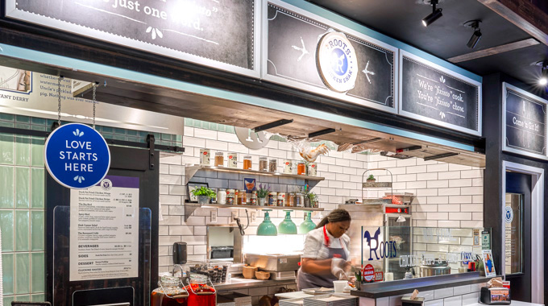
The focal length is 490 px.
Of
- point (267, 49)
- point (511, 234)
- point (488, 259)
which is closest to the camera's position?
point (267, 49)

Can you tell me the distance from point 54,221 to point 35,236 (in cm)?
87

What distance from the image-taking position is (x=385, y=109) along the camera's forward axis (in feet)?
12.7

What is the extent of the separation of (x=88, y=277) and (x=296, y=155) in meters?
4.64

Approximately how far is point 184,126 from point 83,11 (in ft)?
15.1

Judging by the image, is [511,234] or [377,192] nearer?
[511,234]

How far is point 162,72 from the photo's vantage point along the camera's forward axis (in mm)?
2594

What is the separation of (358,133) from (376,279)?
3.66ft

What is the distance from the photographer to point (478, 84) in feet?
16.5

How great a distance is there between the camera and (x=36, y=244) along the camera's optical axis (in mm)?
4098

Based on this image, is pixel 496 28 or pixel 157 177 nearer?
pixel 496 28

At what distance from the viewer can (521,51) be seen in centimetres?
438

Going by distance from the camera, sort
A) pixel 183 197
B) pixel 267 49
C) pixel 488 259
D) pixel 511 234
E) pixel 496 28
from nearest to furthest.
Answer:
pixel 267 49 → pixel 496 28 → pixel 488 259 → pixel 511 234 → pixel 183 197

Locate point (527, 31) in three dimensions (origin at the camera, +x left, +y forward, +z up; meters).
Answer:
(-1.95, 3.80, 0.94)

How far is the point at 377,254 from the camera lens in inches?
143

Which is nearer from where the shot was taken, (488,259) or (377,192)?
(488,259)

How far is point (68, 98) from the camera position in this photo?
4516mm

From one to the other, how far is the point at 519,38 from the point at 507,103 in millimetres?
1211

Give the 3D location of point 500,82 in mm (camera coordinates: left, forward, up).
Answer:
(-2269, 4965, 708)

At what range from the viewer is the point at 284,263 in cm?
708

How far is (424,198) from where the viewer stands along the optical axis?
311 inches

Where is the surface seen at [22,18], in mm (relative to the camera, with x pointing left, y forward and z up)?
(1071, 2104, 571)

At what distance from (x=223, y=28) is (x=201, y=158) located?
160 inches
